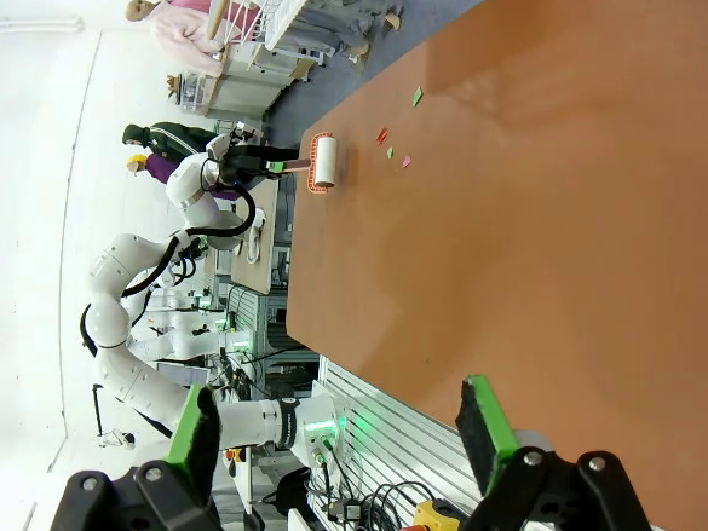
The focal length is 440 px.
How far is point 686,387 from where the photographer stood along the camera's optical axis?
277mm

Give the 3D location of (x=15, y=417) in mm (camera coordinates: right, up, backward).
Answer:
(-2656, -1167, -2544)

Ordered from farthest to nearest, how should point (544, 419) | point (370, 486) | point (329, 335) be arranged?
point (329, 335), point (370, 486), point (544, 419)

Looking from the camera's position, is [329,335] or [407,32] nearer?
[329,335]

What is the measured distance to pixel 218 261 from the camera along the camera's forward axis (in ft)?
9.09

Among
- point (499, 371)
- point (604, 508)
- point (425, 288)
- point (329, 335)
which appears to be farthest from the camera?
point (329, 335)

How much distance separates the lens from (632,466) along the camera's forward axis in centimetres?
30.8

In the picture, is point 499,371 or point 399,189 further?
point 399,189

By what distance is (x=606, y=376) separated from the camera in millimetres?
357

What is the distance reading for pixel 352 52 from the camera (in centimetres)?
245.1

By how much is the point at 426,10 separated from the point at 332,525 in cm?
228.4

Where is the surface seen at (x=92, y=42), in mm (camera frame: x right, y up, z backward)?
(-2160, 1886, -2865)

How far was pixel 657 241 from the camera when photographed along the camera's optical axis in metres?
0.32

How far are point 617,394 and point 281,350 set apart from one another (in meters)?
1.84

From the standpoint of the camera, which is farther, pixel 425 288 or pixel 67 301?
pixel 67 301

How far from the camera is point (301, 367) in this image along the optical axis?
240.5cm

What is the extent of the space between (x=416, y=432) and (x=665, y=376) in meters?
0.55

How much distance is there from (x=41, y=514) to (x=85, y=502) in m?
3.00

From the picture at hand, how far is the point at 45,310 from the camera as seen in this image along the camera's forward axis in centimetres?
272.2

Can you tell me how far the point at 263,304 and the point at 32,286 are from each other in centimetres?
211.8

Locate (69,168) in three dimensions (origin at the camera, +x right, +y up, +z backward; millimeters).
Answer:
(-2173, 766, -2816)

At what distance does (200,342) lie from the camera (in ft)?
7.58

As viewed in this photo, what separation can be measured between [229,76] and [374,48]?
1133mm
